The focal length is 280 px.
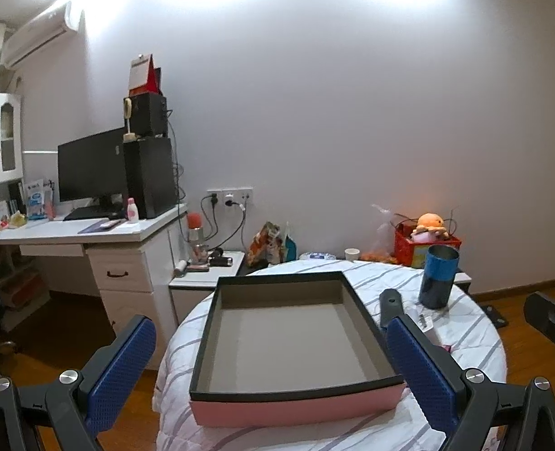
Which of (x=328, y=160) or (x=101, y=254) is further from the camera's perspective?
(x=328, y=160)

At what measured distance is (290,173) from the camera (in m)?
1.394

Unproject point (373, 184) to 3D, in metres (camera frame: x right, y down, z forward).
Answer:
(0.497, -0.215, 1.384)

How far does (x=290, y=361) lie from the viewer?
0.354m

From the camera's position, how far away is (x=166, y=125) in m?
1.271

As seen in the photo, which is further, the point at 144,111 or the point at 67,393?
the point at 144,111

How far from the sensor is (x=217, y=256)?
4.557 ft

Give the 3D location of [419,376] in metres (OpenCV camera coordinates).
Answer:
(0.048, 0.050, 0.075)

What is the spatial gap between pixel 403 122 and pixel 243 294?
1264 millimetres

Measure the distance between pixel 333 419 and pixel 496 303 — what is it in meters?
1.994

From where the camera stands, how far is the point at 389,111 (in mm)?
1281

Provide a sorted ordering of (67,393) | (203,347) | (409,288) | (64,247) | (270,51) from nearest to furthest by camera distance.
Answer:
1. (67,393)
2. (203,347)
3. (409,288)
4. (64,247)
5. (270,51)

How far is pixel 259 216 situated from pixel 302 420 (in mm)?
1250

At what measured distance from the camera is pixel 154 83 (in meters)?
1.102

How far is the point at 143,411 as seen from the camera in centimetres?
89.1

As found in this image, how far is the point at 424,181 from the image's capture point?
4.476 feet

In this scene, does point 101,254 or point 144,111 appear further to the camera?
point 144,111

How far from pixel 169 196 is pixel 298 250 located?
0.731 metres

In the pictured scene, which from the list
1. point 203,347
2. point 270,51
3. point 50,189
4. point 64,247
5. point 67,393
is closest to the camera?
point 67,393

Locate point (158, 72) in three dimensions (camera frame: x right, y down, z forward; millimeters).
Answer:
(-582, -768, 1151)

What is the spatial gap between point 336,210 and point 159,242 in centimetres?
88.1

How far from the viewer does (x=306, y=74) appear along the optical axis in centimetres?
125.4

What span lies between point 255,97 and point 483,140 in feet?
4.420
